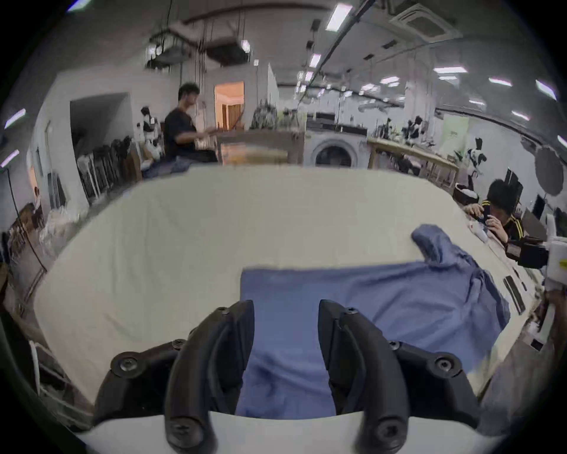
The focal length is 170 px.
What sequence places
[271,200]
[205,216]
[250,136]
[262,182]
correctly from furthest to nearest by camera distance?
[250,136] → [262,182] → [271,200] → [205,216]

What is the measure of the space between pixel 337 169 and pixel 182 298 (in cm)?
97.3

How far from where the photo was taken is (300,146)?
1434 mm

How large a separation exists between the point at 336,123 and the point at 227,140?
1039 millimetres

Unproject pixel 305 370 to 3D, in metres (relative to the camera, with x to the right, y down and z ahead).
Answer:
(0.030, 0.197, 0.175)

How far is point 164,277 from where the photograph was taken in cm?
27.8

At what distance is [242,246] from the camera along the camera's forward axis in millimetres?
369

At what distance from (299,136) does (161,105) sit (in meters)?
5.185

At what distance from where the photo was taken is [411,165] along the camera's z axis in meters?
3.216

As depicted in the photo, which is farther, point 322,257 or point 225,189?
point 225,189

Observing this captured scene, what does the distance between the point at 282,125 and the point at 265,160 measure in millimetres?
399

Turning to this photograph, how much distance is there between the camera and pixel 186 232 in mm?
393

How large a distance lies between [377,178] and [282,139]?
3.243 ft

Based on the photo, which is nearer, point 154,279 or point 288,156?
point 154,279

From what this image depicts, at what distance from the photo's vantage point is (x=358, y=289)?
0.282m

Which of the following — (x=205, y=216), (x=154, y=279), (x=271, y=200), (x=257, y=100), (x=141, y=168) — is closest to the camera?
(x=154, y=279)

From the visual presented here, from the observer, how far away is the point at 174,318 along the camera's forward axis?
8.50 inches

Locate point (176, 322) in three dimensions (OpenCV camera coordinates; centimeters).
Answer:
(-17.6, 15.7, 21.0)

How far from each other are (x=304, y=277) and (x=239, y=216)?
25.9 cm

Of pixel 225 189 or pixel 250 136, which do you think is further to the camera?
pixel 250 136

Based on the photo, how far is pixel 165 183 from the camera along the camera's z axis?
684mm

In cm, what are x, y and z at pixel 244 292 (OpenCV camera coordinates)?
(-6.9, 11.4, 27.6)

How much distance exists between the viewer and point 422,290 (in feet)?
0.864
